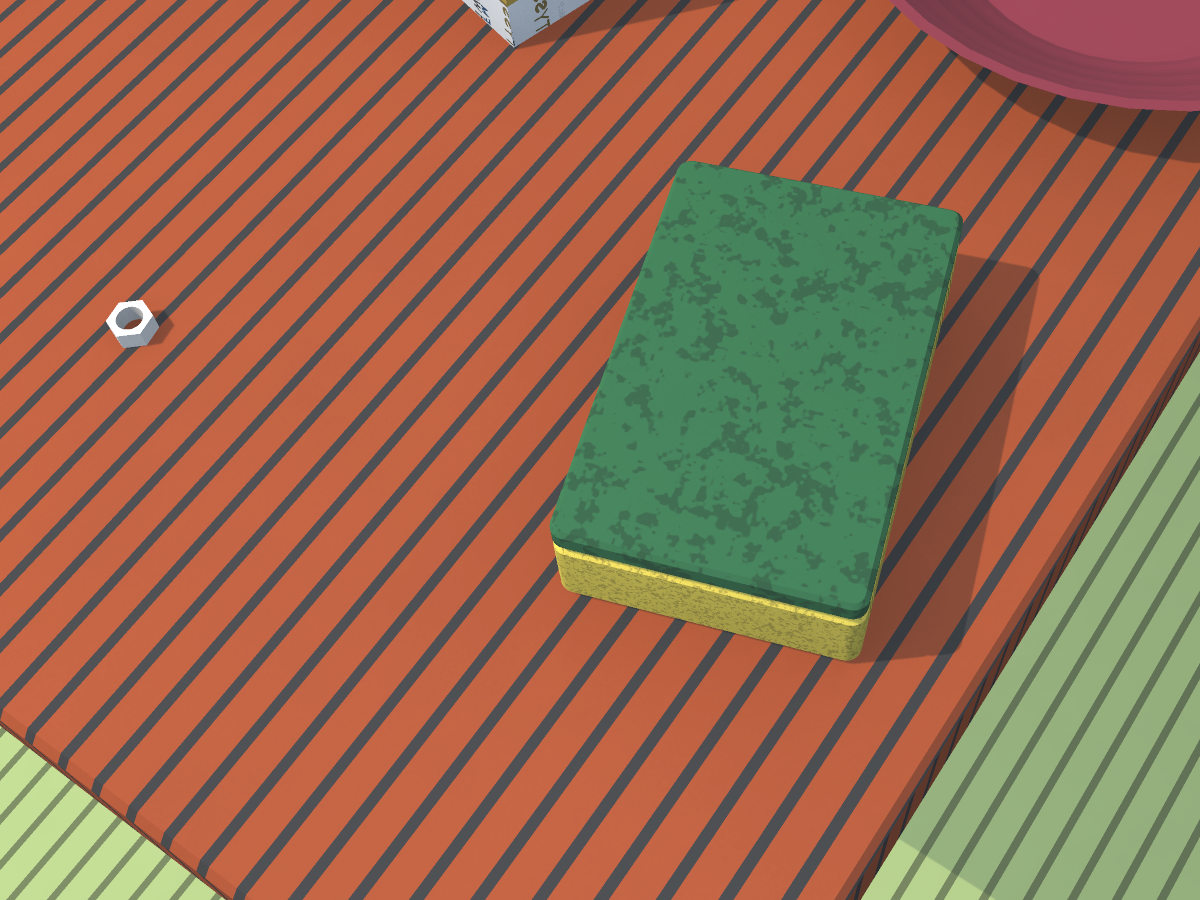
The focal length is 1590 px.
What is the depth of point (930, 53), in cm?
40.1
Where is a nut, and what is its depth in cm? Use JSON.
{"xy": [129, 315], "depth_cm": 37.5}
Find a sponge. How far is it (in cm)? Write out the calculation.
Pixel: (759, 408)
Opposite edges: (696, 622), (805, 182)
Span in the image = sqrt((805 - 696)^2 + (622 - 182)^2) = 453 px
Physical span: about 10.0 cm
Depth = focal length * physical span / span in the image = 1590 * 10.0 / 453 = 35.1 cm
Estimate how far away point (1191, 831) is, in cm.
110.5
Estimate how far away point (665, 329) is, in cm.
33.1
